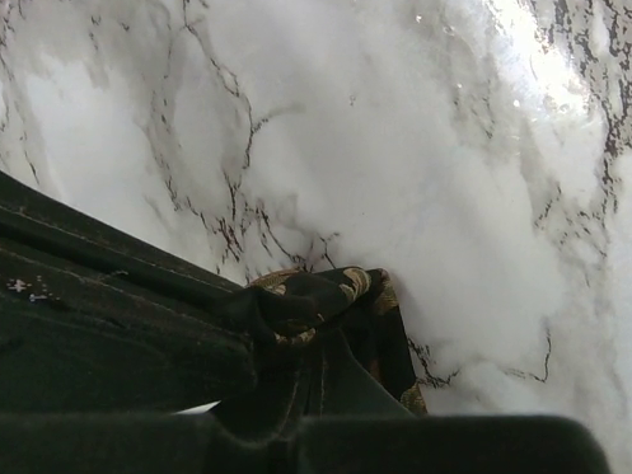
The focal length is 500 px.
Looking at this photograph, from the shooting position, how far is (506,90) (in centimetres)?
12.4

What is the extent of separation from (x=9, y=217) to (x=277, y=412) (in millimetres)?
47

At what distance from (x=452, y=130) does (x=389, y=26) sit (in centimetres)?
3.3

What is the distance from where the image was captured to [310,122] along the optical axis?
14.9 centimetres

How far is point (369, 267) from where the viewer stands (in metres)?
0.147

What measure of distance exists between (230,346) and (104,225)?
1.06 inches

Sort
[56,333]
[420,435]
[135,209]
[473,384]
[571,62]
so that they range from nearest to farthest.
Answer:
[420,435] < [56,333] < [571,62] < [473,384] < [135,209]

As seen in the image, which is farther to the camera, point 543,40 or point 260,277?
point 260,277

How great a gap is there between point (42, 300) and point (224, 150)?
105 millimetres

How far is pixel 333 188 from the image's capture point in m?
0.148

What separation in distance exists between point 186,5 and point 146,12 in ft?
0.053

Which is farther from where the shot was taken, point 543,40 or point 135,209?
point 135,209

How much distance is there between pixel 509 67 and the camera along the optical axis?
123mm

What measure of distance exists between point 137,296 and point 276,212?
0.087m

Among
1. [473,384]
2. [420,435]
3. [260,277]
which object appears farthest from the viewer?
[260,277]

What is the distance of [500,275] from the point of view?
0.428 ft

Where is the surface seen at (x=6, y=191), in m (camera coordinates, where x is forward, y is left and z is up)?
(0.071, 0.043, 0.006)

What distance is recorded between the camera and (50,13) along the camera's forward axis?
0.616 feet

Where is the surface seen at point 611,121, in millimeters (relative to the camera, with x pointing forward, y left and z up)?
(115, -70, 27)

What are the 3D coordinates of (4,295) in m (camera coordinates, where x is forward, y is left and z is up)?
(0.062, 0.038, -0.007)

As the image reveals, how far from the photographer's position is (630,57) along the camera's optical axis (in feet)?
0.366

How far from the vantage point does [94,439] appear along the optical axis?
0.033 meters

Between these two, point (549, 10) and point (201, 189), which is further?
point (201, 189)
